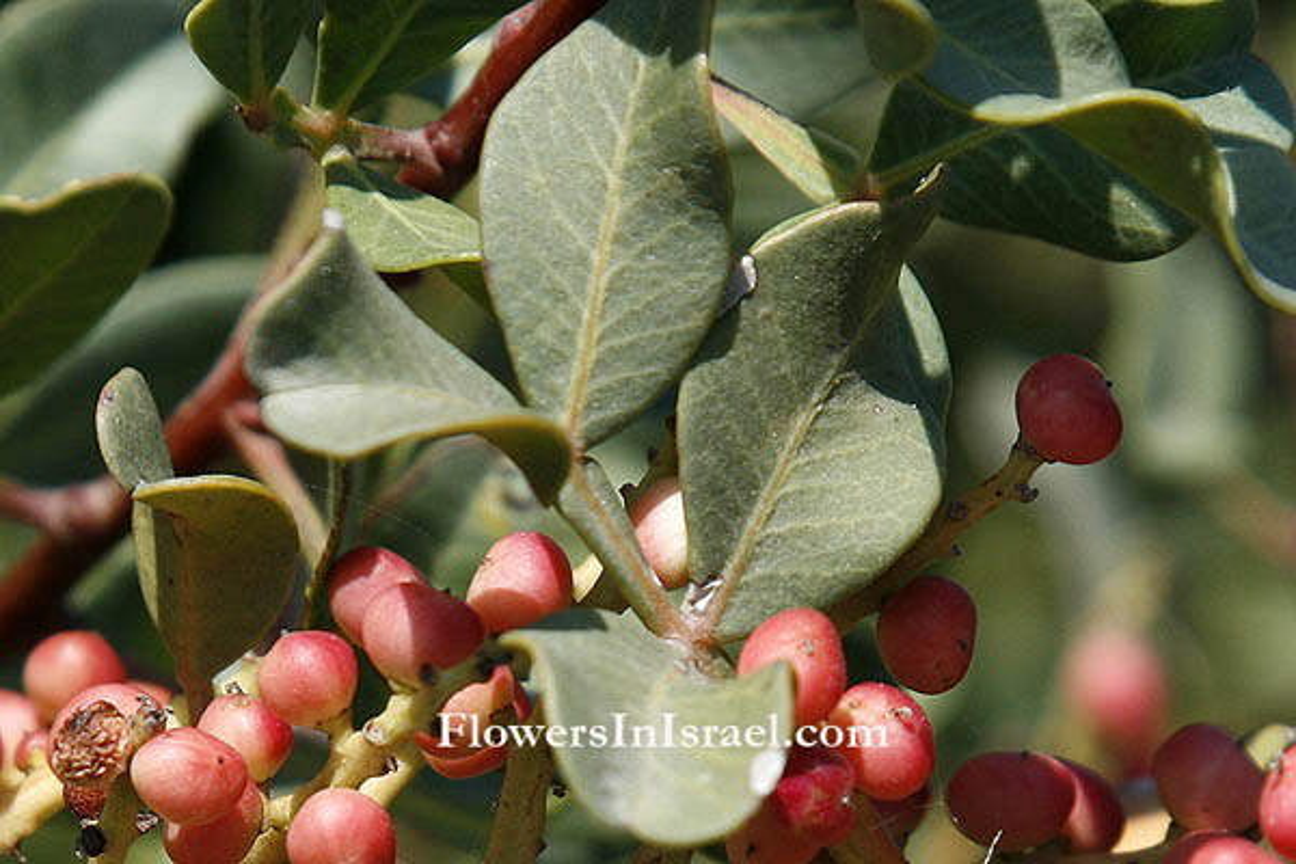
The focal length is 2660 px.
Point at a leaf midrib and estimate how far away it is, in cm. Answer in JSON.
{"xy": [599, 262], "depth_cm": 11.6}
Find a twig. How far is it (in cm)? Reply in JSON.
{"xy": [942, 534], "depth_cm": 12.1}
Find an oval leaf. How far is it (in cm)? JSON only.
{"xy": [815, 415], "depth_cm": 11.9}
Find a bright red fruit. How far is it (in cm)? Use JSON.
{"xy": [1011, 798], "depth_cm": 12.8}
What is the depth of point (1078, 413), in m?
0.121
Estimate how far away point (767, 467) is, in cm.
11.8
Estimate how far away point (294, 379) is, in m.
0.105
